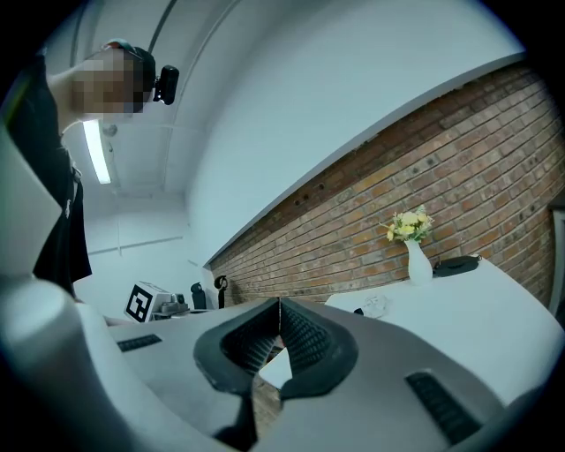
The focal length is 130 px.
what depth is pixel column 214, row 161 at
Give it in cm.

132 cm or so.

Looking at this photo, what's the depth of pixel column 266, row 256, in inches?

45 in.

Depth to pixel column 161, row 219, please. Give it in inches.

81 in or so.

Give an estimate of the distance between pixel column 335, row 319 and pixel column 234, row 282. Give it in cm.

186 cm or so.

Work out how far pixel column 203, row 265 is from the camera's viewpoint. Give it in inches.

Estimated at 84 in.

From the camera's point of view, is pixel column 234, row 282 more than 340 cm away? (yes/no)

no

